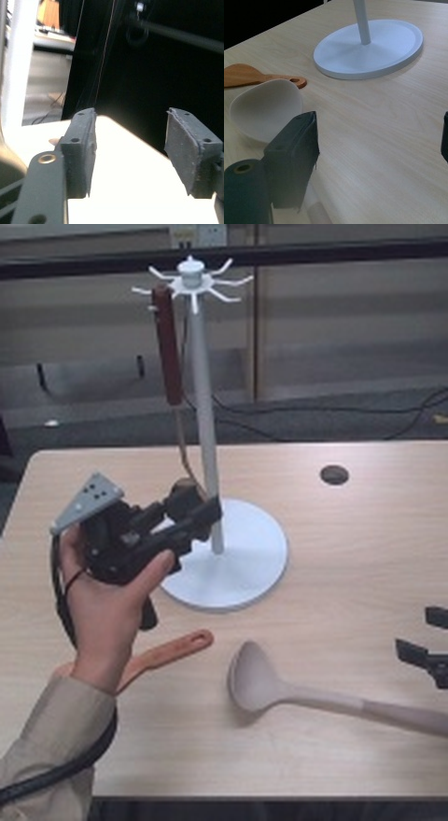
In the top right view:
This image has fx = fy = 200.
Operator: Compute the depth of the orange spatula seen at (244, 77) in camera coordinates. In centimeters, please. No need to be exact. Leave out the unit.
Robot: 40
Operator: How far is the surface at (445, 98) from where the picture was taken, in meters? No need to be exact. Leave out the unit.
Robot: 0.24
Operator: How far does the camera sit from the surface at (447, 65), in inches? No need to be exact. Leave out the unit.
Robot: 11
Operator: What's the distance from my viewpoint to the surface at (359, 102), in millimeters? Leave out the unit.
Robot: 279
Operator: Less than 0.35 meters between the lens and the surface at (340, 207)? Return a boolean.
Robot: True
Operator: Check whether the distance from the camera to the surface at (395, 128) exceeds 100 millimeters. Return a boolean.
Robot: True
